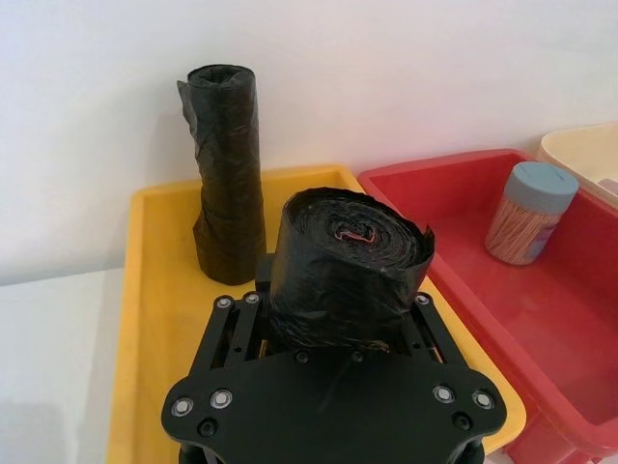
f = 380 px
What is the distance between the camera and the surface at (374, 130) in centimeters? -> approximately 33.6 cm
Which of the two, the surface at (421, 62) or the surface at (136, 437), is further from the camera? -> the surface at (421, 62)
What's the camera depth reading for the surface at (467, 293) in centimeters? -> approximately 23.2 cm
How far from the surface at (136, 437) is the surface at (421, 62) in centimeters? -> approximately 31.8 cm
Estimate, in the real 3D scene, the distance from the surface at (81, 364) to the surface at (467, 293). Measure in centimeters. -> approximately 26.5 cm
